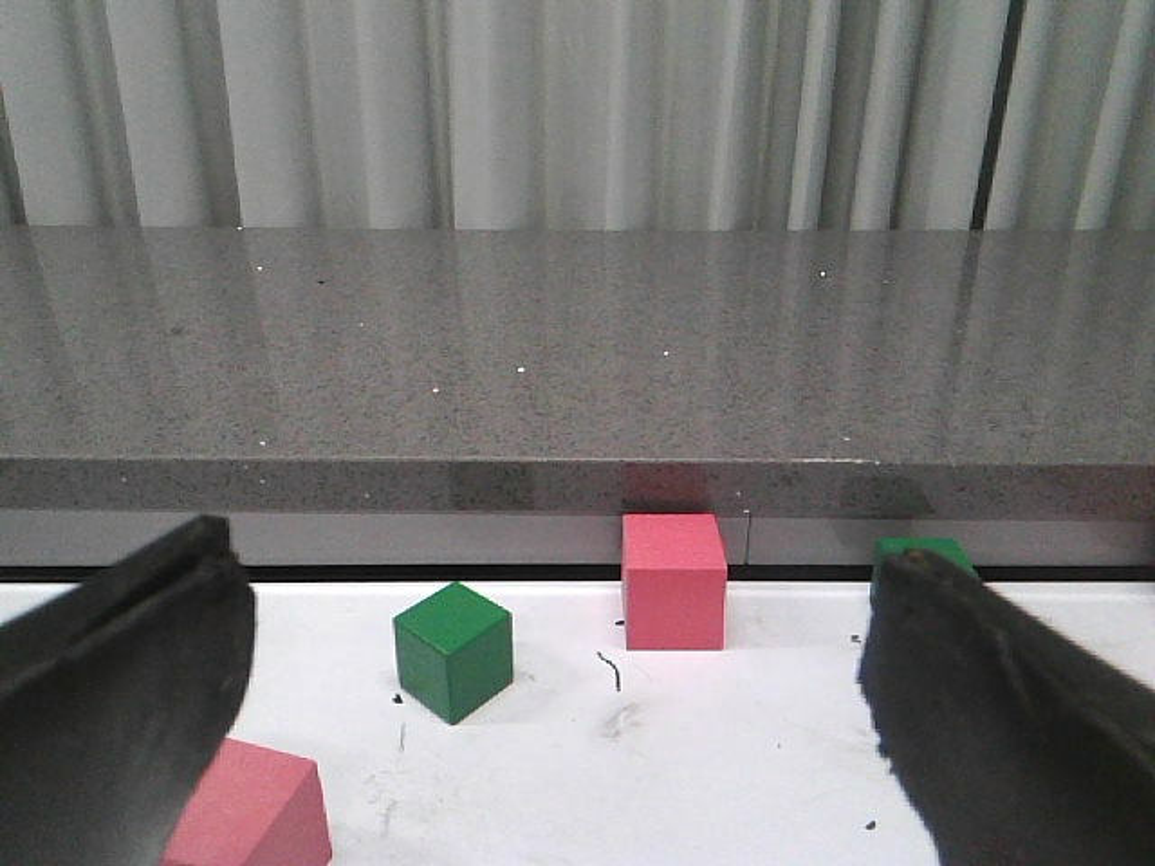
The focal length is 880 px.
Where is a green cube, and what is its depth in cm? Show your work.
Pixel: (455, 635)
Edge pixels: (402, 687), (506, 611)
Apparent size = √((506 − 402)² + (687 − 611)²) = 129 px
Real size ≈ 7.4 cm
Distance from the camera = focal length × real size ÷ apparent size = 880 × 7.4 ÷ 129 = 50.5 cm
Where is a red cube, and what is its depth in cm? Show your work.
Pixel: (672, 551)
Edge pixels: (674, 515), (674, 648)
Apparent size = 648 − 515 = 133 px
Real size ≈ 8.1 cm
Distance from the camera = focal length × real size ÷ apparent size = 880 × 8.1 ÷ 133 = 53.6 cm
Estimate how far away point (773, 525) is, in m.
0.589
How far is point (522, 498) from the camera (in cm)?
57.9
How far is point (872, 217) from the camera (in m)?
1.118
